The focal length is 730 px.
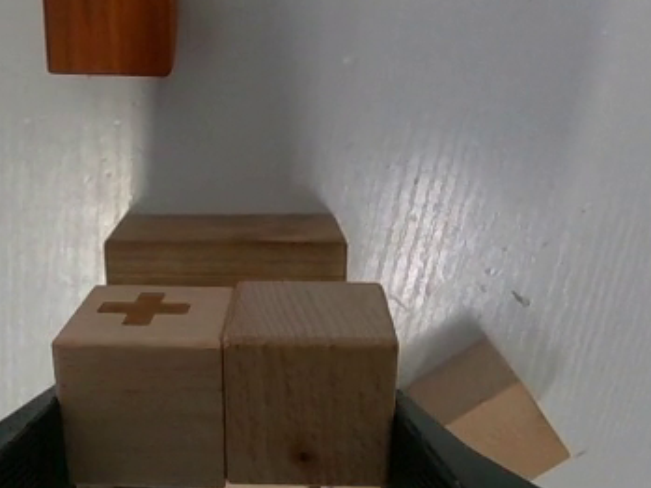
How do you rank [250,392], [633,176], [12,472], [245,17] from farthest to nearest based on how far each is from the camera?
1. [633,176]
2. [245,17]
3. [250,392]
4. [12,472]

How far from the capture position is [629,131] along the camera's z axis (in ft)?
0.685

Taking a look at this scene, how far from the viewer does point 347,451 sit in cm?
13.1

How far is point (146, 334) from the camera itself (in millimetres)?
127

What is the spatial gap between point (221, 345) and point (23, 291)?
4.18 inches

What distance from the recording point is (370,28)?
0.195 metres

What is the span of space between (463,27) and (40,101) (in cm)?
11.3

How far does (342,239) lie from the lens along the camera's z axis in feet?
0.615

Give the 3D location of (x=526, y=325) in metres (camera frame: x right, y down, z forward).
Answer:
(0.059, 0.025, 0.222)

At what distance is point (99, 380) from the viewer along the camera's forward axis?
0.408 feet

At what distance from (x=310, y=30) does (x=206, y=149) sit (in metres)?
0.041

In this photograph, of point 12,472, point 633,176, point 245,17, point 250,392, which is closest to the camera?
point 12,472

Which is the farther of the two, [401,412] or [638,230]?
[638,230]

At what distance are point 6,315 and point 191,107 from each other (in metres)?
0.082

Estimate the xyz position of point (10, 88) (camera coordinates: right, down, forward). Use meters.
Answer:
(-0.084, -0.041, 0.190)

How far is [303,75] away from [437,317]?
0.080 meters

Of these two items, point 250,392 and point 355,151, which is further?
point 355,151

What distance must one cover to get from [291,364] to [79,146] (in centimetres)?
10.4

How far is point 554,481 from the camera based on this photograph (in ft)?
0.778

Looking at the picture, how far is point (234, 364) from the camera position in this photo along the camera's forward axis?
4.92 inches

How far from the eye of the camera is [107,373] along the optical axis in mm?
124

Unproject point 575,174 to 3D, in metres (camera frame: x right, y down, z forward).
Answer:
(0.068, -0.019, 0.211)

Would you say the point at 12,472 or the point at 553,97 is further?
the point at 553,97
